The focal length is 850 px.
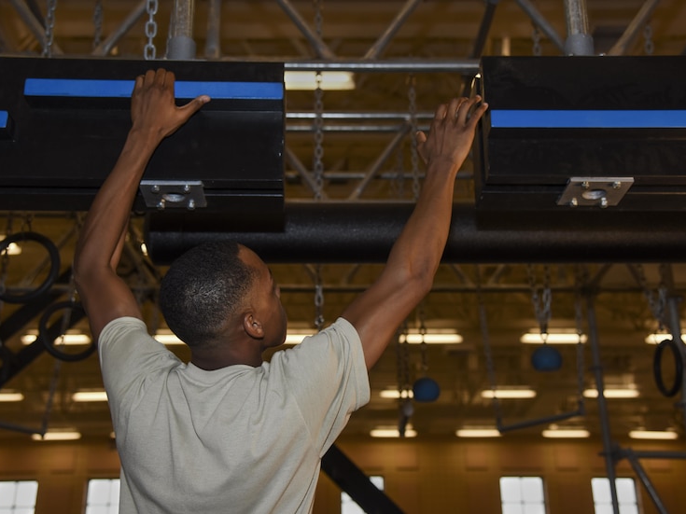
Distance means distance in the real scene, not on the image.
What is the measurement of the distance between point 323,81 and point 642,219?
9.93 ft

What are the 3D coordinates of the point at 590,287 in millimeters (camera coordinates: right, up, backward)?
(1980, -247, -6783)

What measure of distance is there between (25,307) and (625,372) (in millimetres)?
9239

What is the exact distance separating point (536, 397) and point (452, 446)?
296 cm

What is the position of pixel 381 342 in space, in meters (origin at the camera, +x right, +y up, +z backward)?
(0.07, -0.16, -1.63)

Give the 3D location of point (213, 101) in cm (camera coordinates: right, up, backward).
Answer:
(-32, 38, -209)

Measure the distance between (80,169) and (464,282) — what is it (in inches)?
192

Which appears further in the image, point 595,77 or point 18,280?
point 18,280

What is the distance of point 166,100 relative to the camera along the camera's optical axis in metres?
2.04

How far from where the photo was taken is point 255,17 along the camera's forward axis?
17.0ft

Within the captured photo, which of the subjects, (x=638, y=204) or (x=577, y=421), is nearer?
(x=638, y=204)

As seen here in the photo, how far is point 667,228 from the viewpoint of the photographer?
2.66 meters

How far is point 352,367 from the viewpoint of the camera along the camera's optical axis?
159 cm

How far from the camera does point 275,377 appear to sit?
1562mm

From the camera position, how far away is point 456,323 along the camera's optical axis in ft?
37.7

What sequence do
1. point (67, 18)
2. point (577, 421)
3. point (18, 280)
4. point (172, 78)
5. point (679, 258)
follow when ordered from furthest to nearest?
point (577, 421) → point (18, 280) → point (67, 18) → point (679, 258) → point (172, 78)

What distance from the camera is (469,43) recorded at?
6204 millimetres

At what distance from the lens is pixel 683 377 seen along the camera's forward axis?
5372mm

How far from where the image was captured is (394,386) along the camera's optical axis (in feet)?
46.3

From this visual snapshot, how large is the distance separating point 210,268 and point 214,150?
503 mm

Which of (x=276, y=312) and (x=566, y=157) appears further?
(x=566, y=157)

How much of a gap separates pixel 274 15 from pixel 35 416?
12.0 meters

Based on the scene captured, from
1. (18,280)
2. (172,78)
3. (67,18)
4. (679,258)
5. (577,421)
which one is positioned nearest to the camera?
(172,78)
